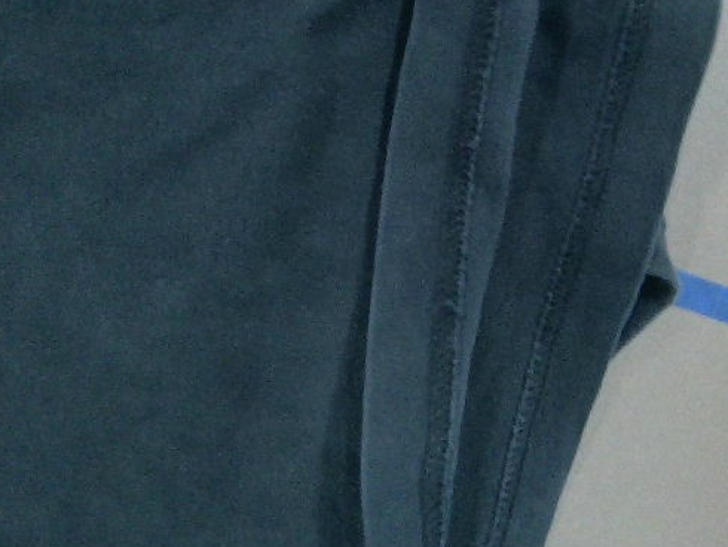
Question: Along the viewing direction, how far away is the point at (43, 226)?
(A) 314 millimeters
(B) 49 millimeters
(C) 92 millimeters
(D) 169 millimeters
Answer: (D) 169 millimeters

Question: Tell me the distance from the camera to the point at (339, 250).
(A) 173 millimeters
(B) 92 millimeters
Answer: (A) 173 millimeters

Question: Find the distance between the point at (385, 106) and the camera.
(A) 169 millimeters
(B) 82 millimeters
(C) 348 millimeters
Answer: (A) 169 millimeters

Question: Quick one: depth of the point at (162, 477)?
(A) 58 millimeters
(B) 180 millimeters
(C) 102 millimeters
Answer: (B) 180 millimeters

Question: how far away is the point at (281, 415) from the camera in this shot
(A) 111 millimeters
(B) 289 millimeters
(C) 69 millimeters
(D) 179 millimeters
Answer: (D) 179 millimeters

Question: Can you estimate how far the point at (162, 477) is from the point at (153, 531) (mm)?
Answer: 15 millimeters

